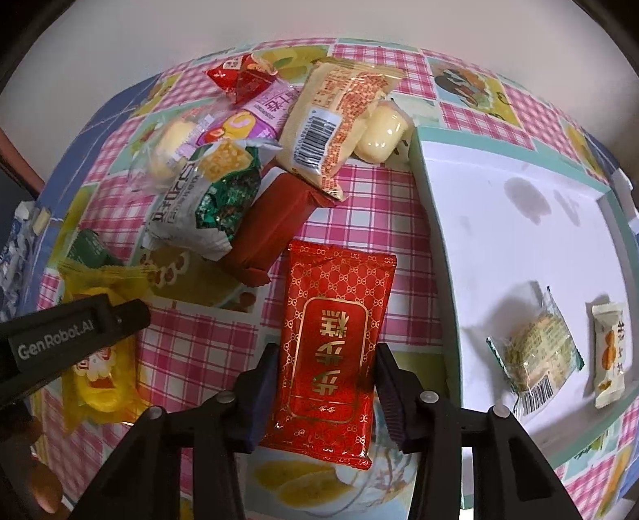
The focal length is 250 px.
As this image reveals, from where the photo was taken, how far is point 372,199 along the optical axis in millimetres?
164

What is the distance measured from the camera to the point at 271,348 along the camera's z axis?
4.25 inches

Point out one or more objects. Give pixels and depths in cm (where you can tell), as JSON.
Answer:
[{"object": "small cream bun", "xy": [381, 134], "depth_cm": 15.4}, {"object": "clear-wrapped biscuit", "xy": [536, 351]}, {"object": "dark red packet", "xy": [271, 224], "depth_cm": 13.1}, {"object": "small cream sachet", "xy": [610, 355]}]

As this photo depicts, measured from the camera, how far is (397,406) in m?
0.071

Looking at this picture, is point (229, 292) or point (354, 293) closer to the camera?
point (354, 293)

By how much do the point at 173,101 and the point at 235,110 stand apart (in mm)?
212

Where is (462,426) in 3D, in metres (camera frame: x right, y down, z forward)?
(0.046, 0.051, 0.057)

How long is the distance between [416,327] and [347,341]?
4.5 centimetres

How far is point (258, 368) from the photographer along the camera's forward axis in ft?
0.298

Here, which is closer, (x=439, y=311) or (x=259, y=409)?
(x=259, y=409)

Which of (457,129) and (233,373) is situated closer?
(233,373)

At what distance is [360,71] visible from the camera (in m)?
0.118

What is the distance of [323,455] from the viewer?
9.1 centimetres

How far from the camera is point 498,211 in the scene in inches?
5.99

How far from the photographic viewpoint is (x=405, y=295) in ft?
0.451

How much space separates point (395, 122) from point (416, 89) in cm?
13.4

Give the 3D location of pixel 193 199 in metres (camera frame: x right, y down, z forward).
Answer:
(-0.060, -0.030, 0.108)

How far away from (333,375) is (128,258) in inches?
7.12
